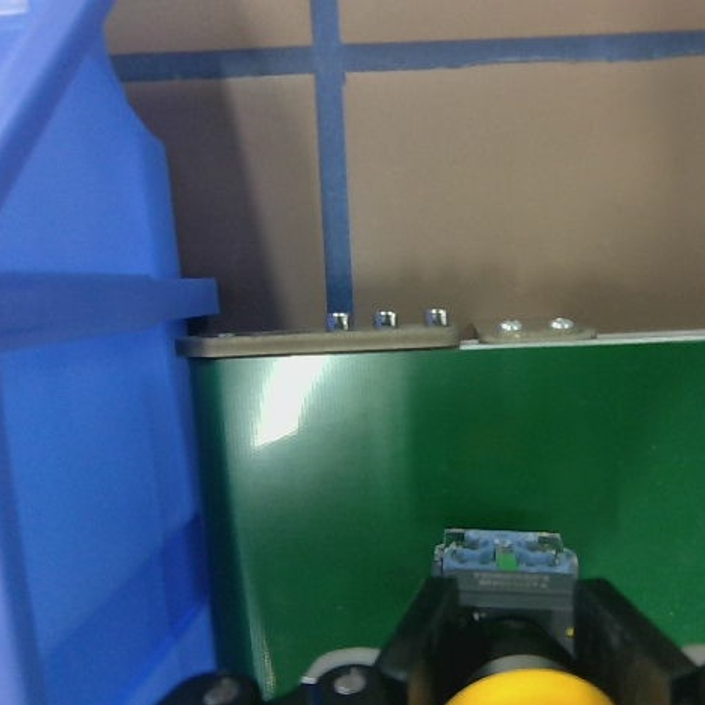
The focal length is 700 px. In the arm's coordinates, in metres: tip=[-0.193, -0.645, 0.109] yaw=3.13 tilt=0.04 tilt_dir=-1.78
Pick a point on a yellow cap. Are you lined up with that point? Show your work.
Yellow cap: at (520, 696)
Where the gripper would land: (513, 614)
Offset right in the image ≈ -0.002 m
Offset up in the image ≈ 0.006 m (as if seen from straight overhead; perspective puts the point's pixel below the landing spot)
Image right, in the arm's axes = (cos(yaw), sin(yaw)) = (cos(3.13), sin(3.13)) = (-1.000, 0.012)
Image up, in the arm's axes = (-sin(yaw), cos(yaw)) = (-0.012, -1.000)
Move = offset right × image right + offset up × image up = -0.002 × (-1.000, 0.012) + 0.006 × (-0.012, -1.000) = (0.002, -0.006) m
Target = tip + move = (-0.193, -0.645) + (0.002, -0.006) = (-0.191, -0.651) m
Length of the move = √(0.002² + (-0.006)²) = 0.006 m
Lined up (within 0.02 m)? 0.006 < 0.02, so yes
